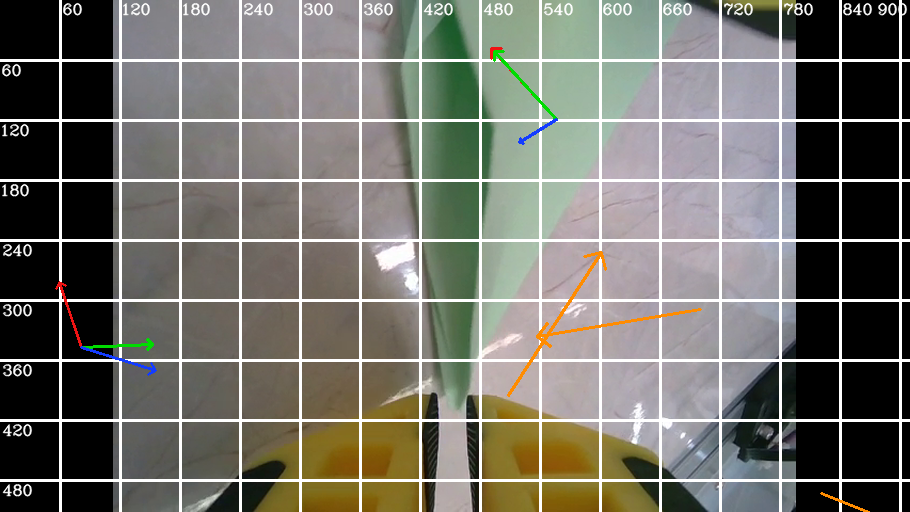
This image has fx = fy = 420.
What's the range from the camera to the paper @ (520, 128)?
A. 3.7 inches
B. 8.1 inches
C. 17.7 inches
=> A
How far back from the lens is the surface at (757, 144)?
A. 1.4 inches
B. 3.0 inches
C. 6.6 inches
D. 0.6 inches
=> C
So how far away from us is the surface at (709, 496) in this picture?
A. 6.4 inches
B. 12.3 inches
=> B
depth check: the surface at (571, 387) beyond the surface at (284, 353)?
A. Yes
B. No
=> A
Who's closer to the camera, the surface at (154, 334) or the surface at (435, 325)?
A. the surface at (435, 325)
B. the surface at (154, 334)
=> B
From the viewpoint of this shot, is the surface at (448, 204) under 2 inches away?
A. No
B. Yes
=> A
